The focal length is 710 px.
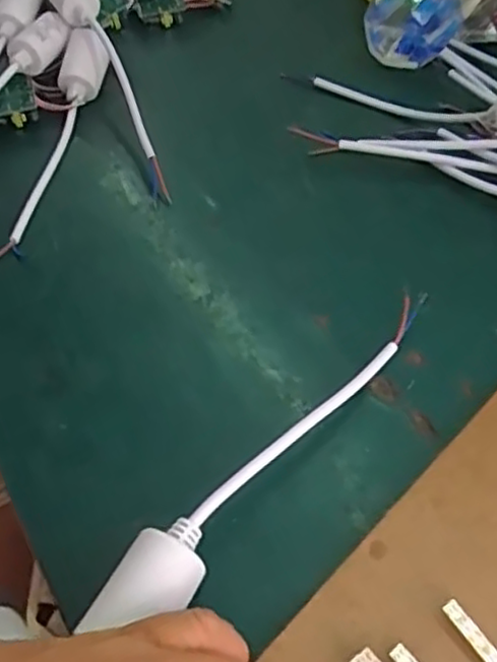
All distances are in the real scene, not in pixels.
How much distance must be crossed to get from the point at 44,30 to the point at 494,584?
1.410ft

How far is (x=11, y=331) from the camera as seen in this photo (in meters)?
0.354

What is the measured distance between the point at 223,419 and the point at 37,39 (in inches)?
12.04

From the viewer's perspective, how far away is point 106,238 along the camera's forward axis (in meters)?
0.395

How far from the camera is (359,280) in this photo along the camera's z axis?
1.236ft

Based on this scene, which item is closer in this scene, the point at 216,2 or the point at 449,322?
the point at 449,322

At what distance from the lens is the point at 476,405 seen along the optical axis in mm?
324

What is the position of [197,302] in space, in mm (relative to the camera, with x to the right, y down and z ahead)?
(-26, -15, 365)

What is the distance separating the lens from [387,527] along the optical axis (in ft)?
0.928

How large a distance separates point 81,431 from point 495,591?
0.586 ft

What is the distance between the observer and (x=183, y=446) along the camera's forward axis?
31.6 centimetres

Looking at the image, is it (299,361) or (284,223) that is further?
(284,223)

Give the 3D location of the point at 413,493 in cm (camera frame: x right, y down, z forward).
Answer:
(6.6, 6.5, 29.1)

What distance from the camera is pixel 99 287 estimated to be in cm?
37.3

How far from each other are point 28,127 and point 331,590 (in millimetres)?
349

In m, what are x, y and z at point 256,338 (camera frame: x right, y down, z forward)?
(0.004, 0.004, 0.352)

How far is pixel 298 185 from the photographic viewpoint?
16.76 inches

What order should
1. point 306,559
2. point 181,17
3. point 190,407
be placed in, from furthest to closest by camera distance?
point 181,17 > point 190,407 > point 306,559

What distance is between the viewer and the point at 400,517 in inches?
11.24

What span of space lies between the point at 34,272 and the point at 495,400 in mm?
241

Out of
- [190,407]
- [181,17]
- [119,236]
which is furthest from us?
[181,17]

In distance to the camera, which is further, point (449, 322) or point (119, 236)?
point (119, 236)

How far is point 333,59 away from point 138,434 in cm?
33.6
